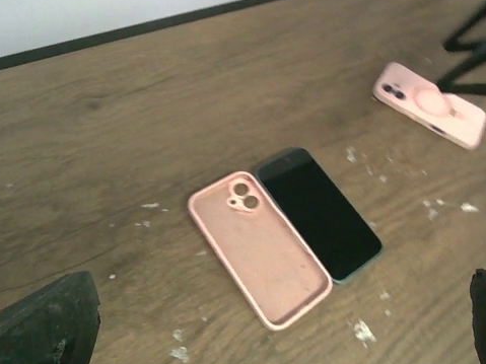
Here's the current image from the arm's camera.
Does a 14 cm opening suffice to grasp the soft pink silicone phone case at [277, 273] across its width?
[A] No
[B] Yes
[B] Yes
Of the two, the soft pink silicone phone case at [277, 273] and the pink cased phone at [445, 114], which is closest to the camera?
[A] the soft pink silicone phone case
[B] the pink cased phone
[A] the soft pink silicone phone case
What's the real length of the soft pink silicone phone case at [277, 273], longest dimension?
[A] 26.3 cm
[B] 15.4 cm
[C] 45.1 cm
[B] 15.4 cm
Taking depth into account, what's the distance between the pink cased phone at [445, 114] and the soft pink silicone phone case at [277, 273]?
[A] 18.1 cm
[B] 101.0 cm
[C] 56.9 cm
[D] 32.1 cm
[D] 32.1 cm
